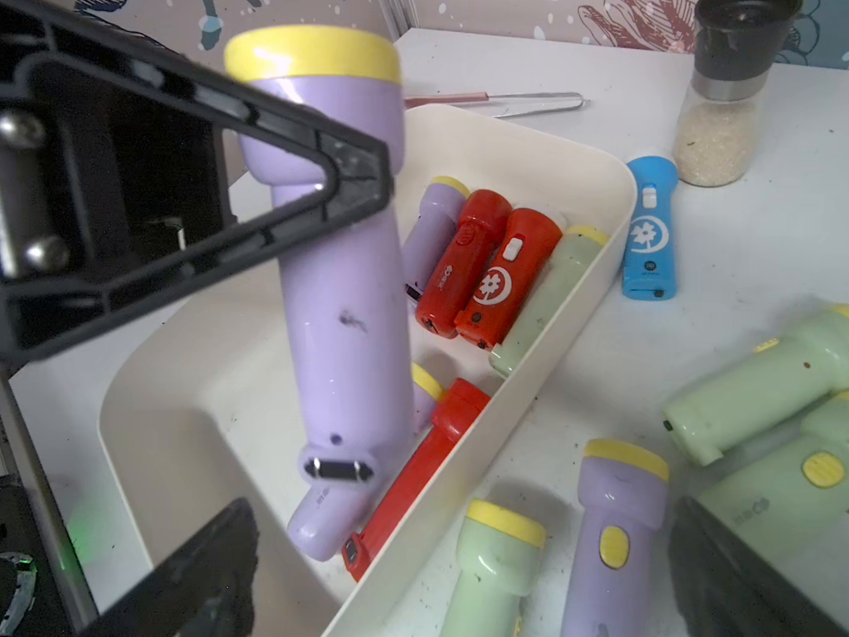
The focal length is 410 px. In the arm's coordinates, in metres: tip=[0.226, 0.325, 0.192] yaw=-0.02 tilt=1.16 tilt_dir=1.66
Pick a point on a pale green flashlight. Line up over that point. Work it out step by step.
Pale green flashlight: at (493, 574)
Going straight down, the gripper lands at: (533, 588)
Error right in the image ≈ -0.018 m
Error up in the image ≈ 0.005 m
Image right, in the arm's axes = (cos(yaw), sin(yaw)) = (cos(-0.02), sin(-0.02)) = (1.000, -0.020)
Image up, in the arm's axes = (-sin(yaw), cos(yaw)) = (0.020, 1.000)
Move = error right · image right + error up · image up = -0.018 · (1.000, -0.020) + 0.005 · (0.020, 1.000) = (-0.018, 0.005) m
Target = tip + move = (0.226, 0.325) + (-0.018, 0.005) = (0.208, 0.330) m
Distance to move = √((-0.018)² + 0.005²) = 0.019 m
Lined up to begin with (within 0.02 m)? 0.019 < 0.02, so yes
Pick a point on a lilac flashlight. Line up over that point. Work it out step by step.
Lilac flashlight: at (351, 301)
Going straight down, the gripper lands at: (533, 588)
Error right in the image ≈ -0.023 m
Error up in the image ≈ 0.041 m
Image right, in the arm's axes = (cos(yaw), sin(yaw)) = (cos(-0.02), sin(-0.02)) = (1.000, -0.020)
Image up, in the arm's axes = (-sin(yaw), cos(yaw)) = (0.020, 1.000)
Move = error right · image right + error up · image up = -0.023 · (1.000, -0.020) + 0.041 · (0.020, 1.000) = (-0.022, 0.041) m
Target = tip + move = (0.226, 0.325) + (-0.022, 0.041) = (0.204, 0.366) m
Distance to move = √((-0.022)² + 0.041²) = 0.047 m
Lined up to begin with (within 0.02 m)? 0.047 ≥ 0.02, so no
